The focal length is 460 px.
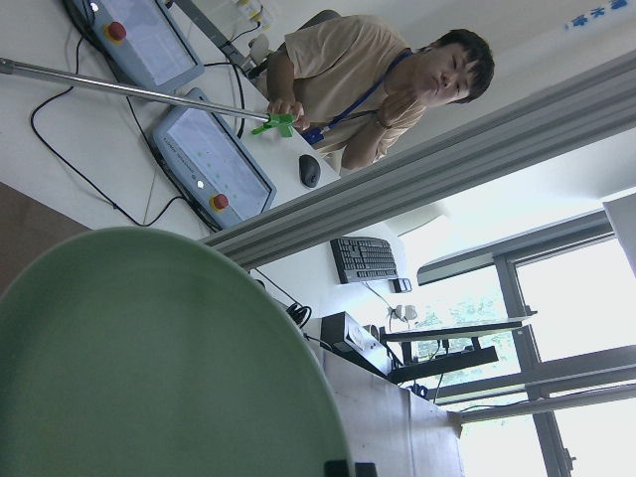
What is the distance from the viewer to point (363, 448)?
936mm

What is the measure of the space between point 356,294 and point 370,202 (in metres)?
0.910

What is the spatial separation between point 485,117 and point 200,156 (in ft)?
2.035

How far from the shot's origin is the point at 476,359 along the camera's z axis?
3.939 feet

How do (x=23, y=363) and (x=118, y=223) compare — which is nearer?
(x=23, y=363)

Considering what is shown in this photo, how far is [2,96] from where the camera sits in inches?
24.81

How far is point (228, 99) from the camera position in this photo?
109.5 centimetres

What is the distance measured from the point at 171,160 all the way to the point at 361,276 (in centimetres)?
72.2

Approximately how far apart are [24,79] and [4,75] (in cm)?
2.9

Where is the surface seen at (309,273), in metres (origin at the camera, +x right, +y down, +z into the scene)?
(-0.023, 0.083, 1.173)

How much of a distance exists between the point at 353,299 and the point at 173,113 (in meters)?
0.720

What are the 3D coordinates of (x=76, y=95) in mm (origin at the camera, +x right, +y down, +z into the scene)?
(-386, -232, 734)

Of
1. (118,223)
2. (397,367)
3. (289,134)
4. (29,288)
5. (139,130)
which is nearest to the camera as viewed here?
(29,288)

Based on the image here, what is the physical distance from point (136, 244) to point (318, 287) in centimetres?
99.0

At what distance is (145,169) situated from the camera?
812 mm

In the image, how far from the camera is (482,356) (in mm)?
1193

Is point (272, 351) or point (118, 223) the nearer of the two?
point (272, 351)

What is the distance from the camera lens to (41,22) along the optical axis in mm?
722

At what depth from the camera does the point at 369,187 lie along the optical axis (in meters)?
0.462

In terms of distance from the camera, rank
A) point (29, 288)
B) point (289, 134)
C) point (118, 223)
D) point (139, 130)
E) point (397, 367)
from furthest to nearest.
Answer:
point (397, 367) → point (289, 134) → point (139, 130) → point (118, 223) → point (29, 288)

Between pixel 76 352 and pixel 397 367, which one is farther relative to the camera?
pixel 397 367

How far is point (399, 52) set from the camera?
4.671 ft

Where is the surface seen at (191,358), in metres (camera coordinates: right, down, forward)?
(-0.057, 0.052, 0.207)
